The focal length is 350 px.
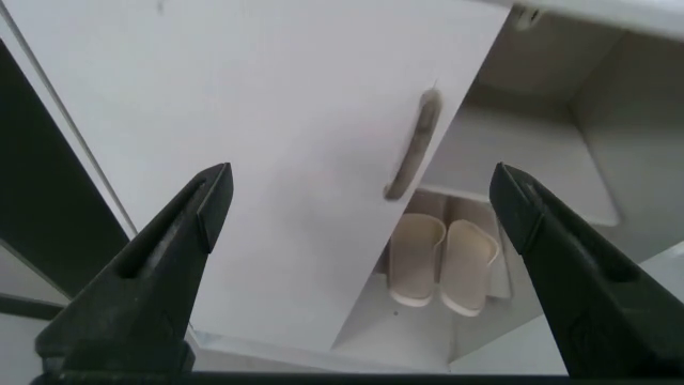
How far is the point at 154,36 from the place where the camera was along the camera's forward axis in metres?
0.223

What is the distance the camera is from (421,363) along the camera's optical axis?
0.623m

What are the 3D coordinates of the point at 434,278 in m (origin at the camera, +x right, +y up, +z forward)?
(0.136, -0.126, 0.509)

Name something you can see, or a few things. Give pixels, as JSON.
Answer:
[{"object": "handle", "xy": [412, 144]}]

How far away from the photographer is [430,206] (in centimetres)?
54.7

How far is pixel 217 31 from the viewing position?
0.708 ft

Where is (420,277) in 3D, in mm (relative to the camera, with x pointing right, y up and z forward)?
(115, -124, 505)

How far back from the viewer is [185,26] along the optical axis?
0.215 meters

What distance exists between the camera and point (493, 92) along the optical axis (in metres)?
0.465

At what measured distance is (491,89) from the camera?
1.520 ft

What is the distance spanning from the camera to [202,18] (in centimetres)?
21.1
